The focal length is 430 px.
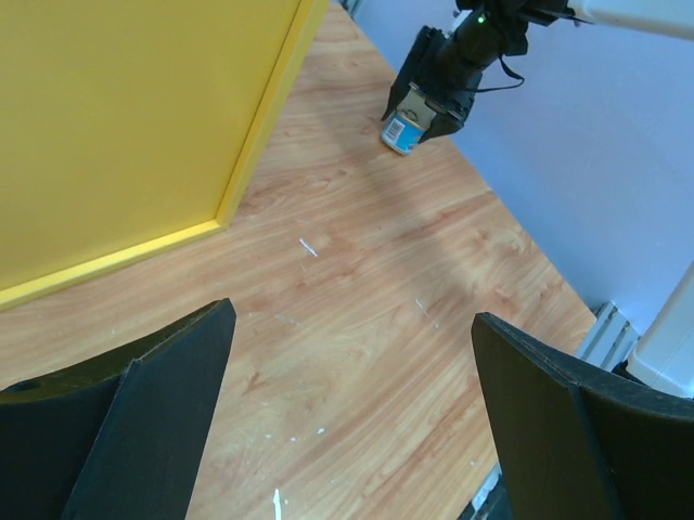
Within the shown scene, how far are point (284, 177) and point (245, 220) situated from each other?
0.084 m

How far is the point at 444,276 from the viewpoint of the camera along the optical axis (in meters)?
0.534

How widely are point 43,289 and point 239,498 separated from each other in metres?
0.210

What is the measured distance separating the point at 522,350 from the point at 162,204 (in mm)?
300

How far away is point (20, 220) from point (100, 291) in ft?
0.331

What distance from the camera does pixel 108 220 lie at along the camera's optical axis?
0.300 meters

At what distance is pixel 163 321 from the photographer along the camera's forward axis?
13.64 inches

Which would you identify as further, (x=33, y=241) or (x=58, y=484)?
(x=33, y=241)

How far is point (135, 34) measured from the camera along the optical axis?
192mm

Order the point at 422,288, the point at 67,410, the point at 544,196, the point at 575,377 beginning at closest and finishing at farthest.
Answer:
the point at 67,410 < the point at 575,377 < the point at 422,288 < the point at 544,196

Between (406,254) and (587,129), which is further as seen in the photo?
(587,129)

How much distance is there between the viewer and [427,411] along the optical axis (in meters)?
0.424

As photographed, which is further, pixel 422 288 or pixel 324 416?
pixel 422 288

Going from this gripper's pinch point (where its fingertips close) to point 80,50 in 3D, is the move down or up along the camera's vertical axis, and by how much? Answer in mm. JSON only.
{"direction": "up", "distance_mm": 112}

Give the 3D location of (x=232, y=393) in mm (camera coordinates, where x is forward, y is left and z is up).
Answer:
(344, 99, -106)

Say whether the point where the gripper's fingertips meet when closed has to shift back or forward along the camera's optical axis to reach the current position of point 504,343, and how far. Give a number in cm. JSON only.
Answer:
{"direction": "back", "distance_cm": 3.3}

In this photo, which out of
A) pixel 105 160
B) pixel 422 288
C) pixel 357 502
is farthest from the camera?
pixel 422 288

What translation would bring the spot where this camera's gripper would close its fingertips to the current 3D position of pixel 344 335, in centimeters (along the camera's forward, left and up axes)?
(27.3, 0.9, -5.3)

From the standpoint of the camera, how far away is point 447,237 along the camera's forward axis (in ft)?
1.895

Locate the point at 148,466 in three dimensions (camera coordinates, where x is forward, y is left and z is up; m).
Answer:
(0.090, 0.044, -0.043)

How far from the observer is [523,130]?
69.3 centimetres

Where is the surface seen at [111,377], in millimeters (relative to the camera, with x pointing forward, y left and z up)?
(80, 46, -22)

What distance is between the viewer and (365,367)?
41.5 centimetres

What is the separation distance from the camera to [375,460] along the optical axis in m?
0.372

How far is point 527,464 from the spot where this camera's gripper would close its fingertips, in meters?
0.071

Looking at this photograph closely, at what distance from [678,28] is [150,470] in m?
0.436

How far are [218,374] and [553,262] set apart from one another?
72.0cm
